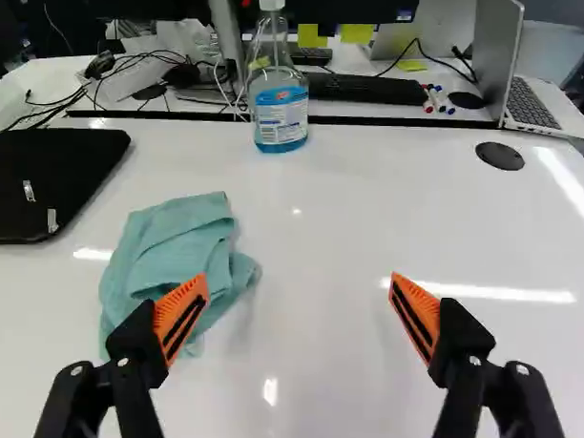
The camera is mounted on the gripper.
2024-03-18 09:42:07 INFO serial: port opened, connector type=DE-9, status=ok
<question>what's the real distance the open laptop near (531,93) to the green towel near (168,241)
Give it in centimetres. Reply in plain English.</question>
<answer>Estimated: 90.3 centimeters.</answer>
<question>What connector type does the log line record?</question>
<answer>DE-9</answer>
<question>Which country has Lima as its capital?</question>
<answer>Peru</answer>
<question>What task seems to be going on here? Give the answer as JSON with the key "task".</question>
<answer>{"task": "A two-armed gripper setup seems to be handling or folding a cloth on a table"}</answer>
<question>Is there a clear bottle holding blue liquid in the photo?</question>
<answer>Yes, there is.</answer>
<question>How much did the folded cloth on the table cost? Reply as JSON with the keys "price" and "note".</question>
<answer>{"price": null, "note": "The photo can't show what the cloth cost."}</answer>
